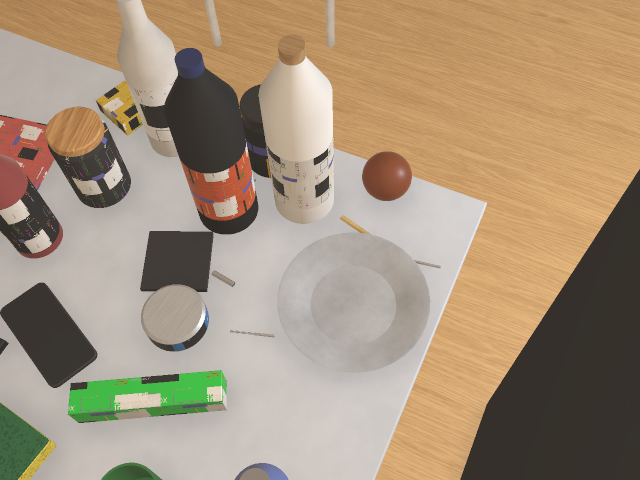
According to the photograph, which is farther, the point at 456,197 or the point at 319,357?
the point at 456,197

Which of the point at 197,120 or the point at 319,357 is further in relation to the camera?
the point at 319,357

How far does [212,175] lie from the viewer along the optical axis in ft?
2.874

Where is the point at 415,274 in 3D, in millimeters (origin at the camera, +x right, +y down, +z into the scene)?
(129, 47, 948)

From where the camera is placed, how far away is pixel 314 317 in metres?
0.937

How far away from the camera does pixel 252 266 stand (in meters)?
0.982

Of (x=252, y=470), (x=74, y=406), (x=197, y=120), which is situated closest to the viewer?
(x=252, y=470)

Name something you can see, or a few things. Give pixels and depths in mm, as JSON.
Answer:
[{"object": "ball", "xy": [387, 176], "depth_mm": 971}, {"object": "bottle", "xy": [299, 134], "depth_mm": 830}]

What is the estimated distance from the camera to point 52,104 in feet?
3.722

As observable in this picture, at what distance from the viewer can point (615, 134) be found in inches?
83.77

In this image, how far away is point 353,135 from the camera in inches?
84.72

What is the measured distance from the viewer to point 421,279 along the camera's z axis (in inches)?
37.10

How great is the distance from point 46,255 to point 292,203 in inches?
14.20

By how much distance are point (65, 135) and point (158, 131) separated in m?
0.142

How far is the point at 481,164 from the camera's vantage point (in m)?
2.087

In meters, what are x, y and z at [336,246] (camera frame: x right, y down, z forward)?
(0.023, 0.009, 0.976)

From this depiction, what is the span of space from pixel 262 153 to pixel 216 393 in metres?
0.344

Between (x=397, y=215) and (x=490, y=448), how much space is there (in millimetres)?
527
